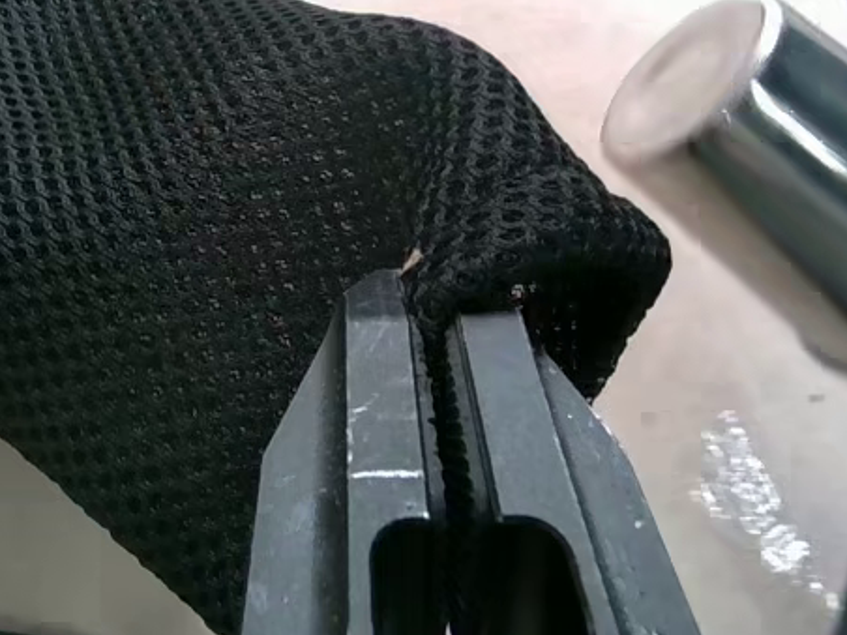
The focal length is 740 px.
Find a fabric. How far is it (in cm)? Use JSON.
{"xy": [156, 197], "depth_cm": 11.2}
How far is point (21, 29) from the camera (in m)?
0.13
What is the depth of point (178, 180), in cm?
11.2
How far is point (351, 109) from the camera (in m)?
0.11
